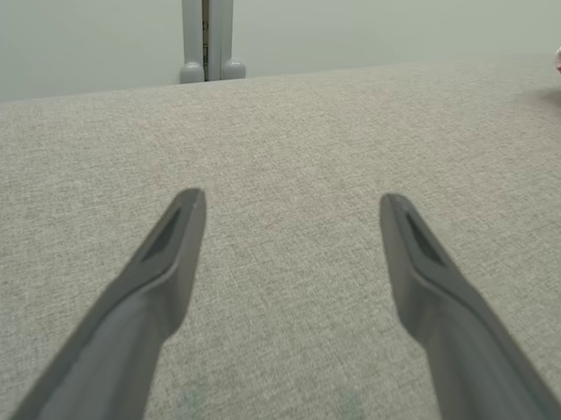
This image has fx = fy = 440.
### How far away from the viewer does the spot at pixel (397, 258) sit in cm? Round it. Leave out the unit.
9

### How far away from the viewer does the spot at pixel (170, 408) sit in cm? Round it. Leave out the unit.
13

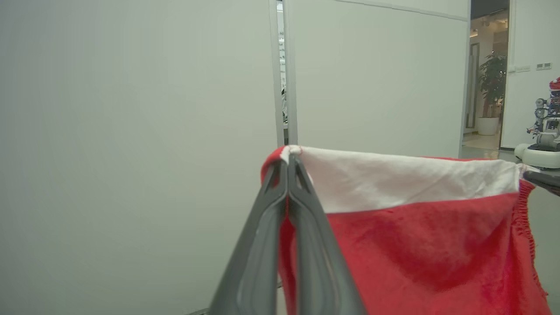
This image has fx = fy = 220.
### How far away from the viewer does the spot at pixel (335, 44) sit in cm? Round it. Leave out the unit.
88

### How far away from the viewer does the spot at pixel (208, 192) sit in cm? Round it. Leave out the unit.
76

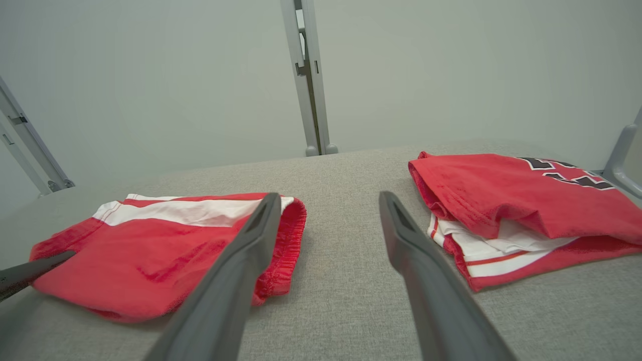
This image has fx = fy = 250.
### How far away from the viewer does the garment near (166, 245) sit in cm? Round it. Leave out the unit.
26

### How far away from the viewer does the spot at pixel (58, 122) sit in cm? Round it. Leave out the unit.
82

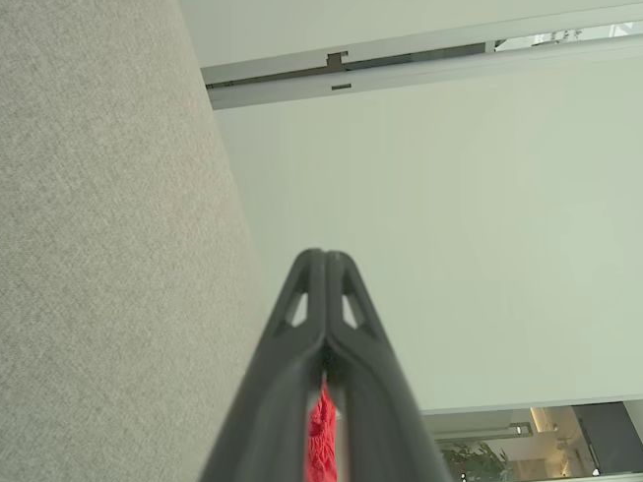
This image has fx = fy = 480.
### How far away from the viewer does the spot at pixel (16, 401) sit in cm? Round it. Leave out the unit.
19

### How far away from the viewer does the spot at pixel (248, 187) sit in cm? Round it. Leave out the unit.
96

